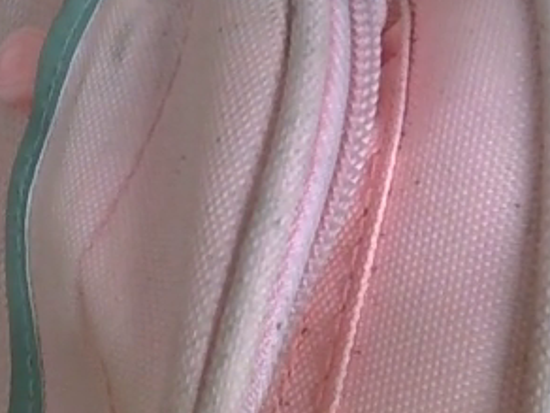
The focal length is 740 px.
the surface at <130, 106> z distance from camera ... 4.5 inches
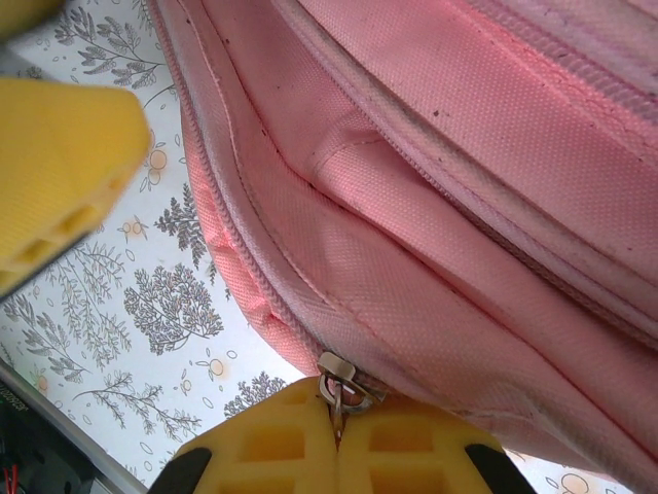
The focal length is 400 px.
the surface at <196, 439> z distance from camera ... 2.6 inches
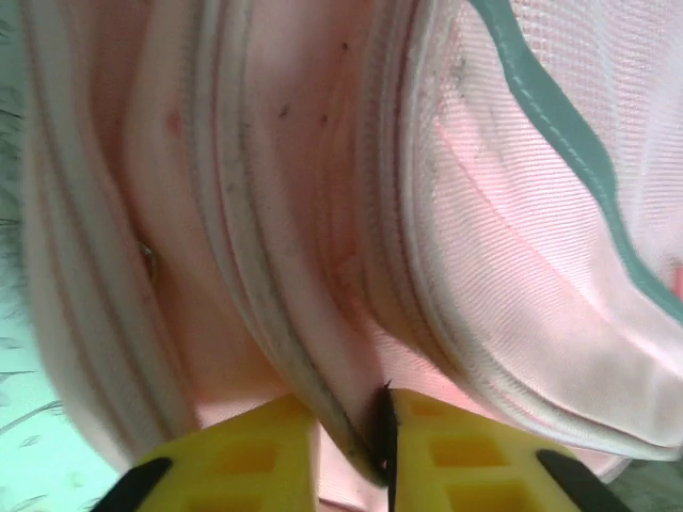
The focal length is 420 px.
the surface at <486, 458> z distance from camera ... 2.6 inches
